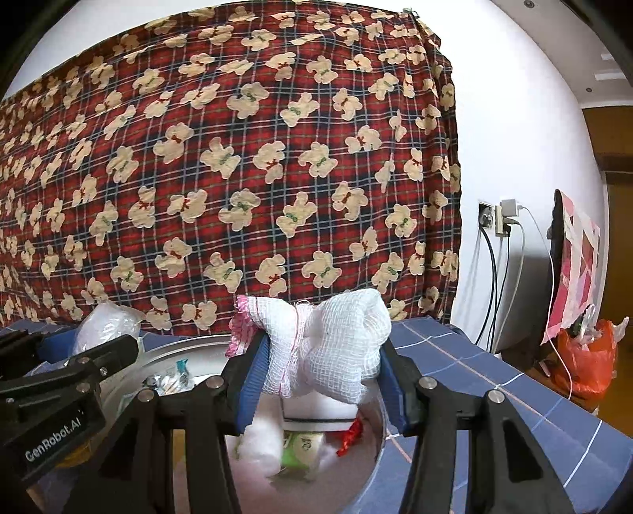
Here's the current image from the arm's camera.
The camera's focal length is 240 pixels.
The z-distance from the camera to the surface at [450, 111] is 17 in.
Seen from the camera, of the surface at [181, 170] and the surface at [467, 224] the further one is the surface at [467, 224].
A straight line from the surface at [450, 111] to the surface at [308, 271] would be 20 in long.
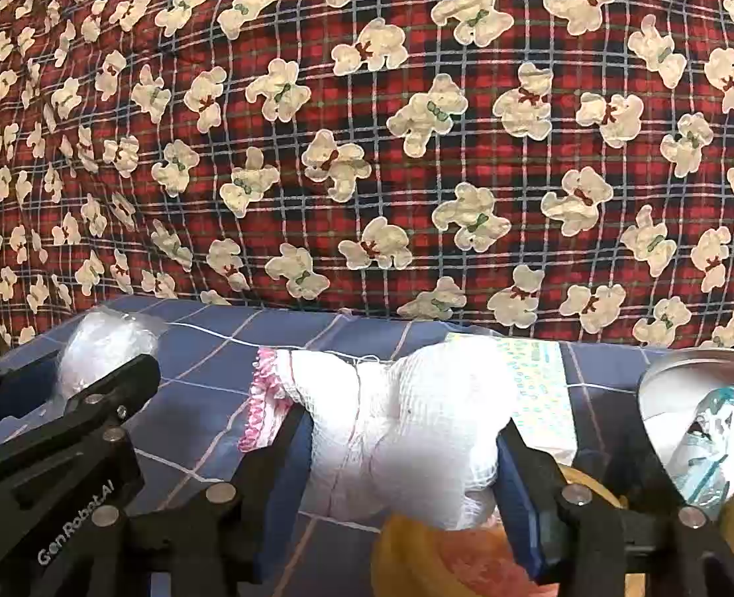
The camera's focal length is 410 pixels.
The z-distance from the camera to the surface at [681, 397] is 10 in.
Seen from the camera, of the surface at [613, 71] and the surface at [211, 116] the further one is the surface at [211, 116].
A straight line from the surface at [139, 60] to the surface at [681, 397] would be 27 in long.
